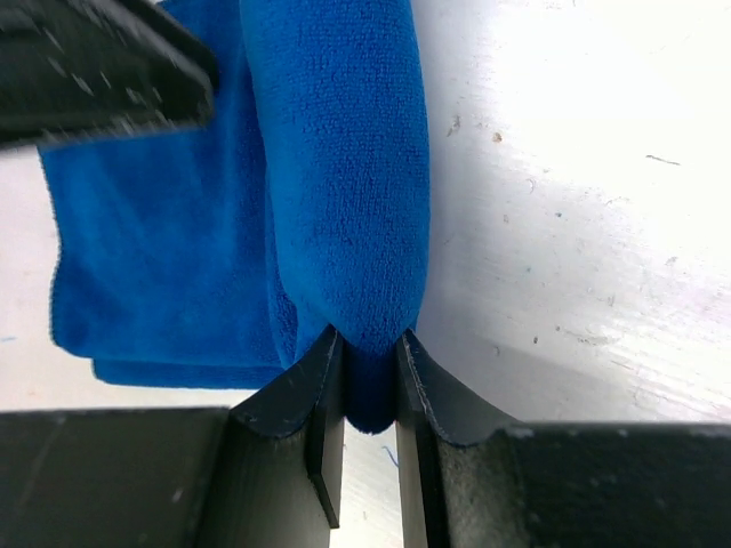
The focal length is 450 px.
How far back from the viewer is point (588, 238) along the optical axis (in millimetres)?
140

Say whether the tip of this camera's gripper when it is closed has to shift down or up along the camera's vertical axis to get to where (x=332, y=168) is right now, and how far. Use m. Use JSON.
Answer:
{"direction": "up", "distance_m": 0.049}

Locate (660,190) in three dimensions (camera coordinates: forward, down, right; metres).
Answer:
(0.130, -0.027, 0.084)

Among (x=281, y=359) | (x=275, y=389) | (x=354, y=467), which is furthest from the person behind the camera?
(x=354, y=467)

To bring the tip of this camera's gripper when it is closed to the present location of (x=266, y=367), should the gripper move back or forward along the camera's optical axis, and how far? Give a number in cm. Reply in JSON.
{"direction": "forward", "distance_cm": 3.8}

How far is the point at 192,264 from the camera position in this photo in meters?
0.19

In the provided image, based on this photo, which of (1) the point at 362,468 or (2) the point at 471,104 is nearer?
(2) the point at 471,104

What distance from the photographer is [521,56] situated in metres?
0.14

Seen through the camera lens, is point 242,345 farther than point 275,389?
Yes

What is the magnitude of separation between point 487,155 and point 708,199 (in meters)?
0.06

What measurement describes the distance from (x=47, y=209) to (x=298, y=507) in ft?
0.83

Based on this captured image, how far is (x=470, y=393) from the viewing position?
3.48 inches

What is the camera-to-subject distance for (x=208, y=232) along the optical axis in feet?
0.61

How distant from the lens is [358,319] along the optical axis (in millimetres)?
126

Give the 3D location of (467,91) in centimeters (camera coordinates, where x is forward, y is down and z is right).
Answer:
(14.6, -6.2, 3.0)

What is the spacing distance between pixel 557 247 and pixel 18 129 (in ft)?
0.48

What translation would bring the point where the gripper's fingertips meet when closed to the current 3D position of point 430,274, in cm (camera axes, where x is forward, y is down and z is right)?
(1.3, -2.0, 2.1)

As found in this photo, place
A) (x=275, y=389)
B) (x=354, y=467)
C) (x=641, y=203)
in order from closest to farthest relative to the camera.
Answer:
1. (x=275, y=389)
2. (x=641, y=203)
3. (x=354, y=467)

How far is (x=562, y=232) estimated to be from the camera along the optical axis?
0.14 metres

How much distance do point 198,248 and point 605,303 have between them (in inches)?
6.15

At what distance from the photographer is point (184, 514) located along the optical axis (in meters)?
0.03

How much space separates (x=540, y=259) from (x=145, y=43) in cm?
12.4

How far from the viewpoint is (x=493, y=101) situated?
14.3cm

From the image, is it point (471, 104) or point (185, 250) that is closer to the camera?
point (471, 104)

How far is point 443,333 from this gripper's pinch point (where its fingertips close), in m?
0.03

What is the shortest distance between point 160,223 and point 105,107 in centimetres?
10.1

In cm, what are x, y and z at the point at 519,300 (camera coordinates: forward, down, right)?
(15.2, 0.7, 4.9)
